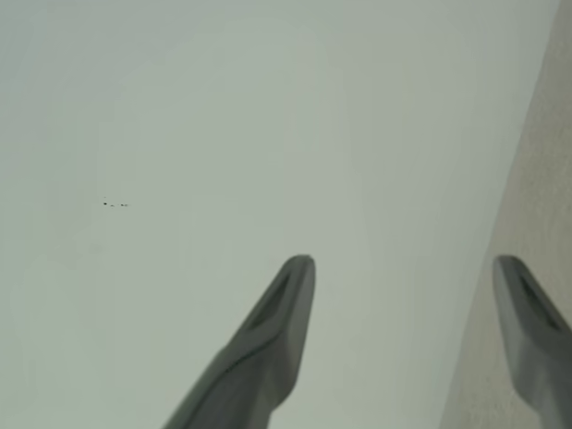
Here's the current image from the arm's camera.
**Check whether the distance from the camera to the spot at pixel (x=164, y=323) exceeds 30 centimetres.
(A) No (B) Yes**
B

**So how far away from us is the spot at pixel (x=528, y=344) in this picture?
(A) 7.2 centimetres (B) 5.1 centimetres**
A

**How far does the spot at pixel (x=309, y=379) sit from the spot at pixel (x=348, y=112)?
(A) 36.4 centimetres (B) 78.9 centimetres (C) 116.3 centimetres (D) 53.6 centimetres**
D

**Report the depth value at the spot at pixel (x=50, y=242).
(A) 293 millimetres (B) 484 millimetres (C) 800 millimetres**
C

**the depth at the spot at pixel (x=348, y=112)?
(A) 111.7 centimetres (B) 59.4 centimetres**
B

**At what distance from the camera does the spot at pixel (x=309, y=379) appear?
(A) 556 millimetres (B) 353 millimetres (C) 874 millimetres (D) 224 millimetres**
C

